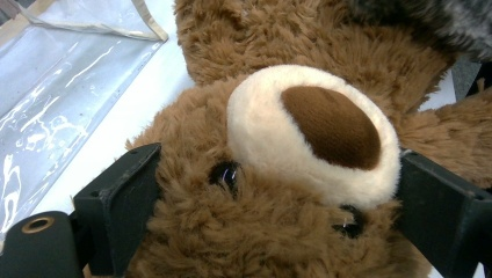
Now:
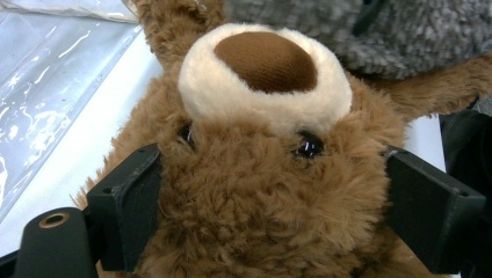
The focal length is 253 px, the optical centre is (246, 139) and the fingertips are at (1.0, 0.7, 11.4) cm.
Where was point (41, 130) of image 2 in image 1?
[58, 142]
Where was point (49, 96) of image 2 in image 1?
[67, 110]
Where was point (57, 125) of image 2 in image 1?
[74, 138]
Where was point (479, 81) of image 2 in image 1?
out of view
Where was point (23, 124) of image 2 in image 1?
[41, 136]
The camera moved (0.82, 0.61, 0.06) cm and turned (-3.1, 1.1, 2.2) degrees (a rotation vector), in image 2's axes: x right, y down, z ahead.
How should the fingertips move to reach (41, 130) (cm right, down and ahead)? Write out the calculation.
Same point in image 1: (58, 142)
Lens distortion: small
Corrected for the turn = (58, 142) rotated by (3.1, -1.1, -2.2) degrees = (50, 136)
Disparity in x = 50 − 41 = 9 px, too small to triangulate
Depth by eye ≈ 22.3 cm
Right of the camera ≈ -18.3 cm
Down from the camera ≈ -0.8 cm
From the fingertips = (right, down, depth) − fingertips = (-18.3, -0.8, 22.3) − (1.0, 0.7, 11.4) = (-19.3, -1.5, 10.9) cm
Is that point where the fingertips would close? no
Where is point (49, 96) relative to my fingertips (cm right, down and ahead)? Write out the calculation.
Same point in image 1: (67, 110)
Lens distortion: small
Corrected for the turn = (67, 110) rotated by (3.1, -1.1, -2.2) degrees = (57, 103)
Disparity in x = 57 − 49 = 8 px, too small to triangulate
Depth by eye ≈ 24.2 cm
Right of the camera ≈ -19.1 cm
Down from the camera ≈ -4.1 cm
From the fingertips = (right, down, depth) − fingertips = (-19.1, -4.1, 24.2) − (1.0, 0.7, 11.4) = (-20.1, -4.8, 12.8) cm
Is that point where the fingertips would close? no
